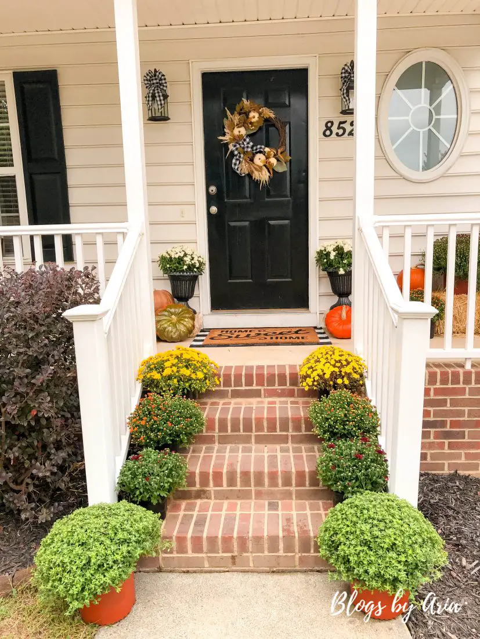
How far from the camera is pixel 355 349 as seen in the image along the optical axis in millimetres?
3314

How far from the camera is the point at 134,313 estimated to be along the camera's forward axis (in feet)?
10.3

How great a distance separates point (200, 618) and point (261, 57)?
159 inches

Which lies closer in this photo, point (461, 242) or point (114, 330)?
point (114, 330)

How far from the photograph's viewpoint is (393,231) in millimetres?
4465

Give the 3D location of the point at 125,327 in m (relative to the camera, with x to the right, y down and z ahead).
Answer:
(-0.64, 0.04, 2.88)

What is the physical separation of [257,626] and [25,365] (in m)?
1.59

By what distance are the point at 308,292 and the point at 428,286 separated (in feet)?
5.33

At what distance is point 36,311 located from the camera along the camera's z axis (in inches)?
99.3

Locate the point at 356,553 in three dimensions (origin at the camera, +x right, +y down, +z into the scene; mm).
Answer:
(444, 897, 1967)

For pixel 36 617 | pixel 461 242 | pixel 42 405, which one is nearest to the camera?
pixel 36 617

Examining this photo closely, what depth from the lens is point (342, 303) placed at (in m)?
4.48

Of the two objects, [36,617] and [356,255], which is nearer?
[36,617]

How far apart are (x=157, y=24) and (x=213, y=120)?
2.85 ft

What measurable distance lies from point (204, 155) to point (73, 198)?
1225 mm

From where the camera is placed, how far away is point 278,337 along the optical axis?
164 inches

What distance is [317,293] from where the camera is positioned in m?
4.57

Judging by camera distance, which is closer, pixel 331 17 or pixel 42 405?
pixel 42 405

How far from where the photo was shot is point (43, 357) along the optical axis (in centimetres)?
254

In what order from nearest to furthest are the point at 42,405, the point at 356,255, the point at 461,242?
the point at 42,405 → the point at 356,255 → the point at 461,242

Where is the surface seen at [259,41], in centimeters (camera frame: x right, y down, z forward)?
(16, -230, 425)

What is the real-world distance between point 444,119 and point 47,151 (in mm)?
3423

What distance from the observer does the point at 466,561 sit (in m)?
2.36
